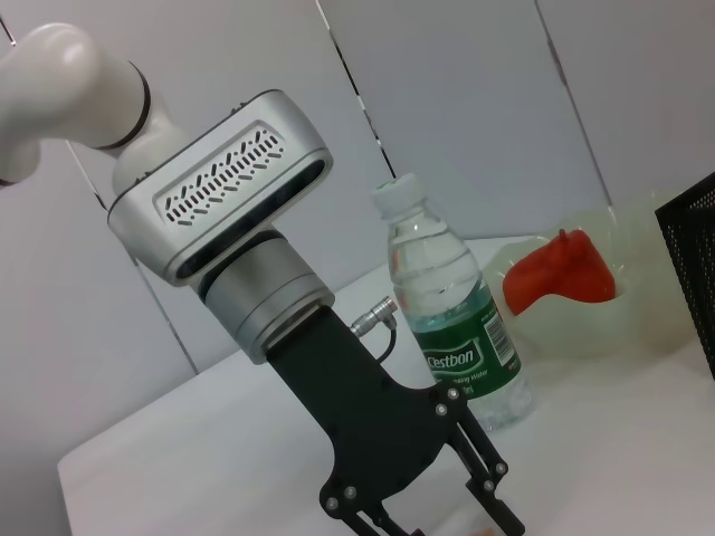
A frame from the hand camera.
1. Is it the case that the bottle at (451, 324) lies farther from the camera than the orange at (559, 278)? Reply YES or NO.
NO
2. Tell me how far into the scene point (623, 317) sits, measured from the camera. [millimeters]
The camera is 460 millimeters from point (623, 317).
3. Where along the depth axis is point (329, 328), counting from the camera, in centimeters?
33 centimeters, roughly.
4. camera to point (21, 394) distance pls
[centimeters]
It's about 87 centimeters away.
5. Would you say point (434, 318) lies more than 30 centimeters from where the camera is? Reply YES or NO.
YES
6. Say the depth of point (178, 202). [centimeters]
Around 30 centimeters.
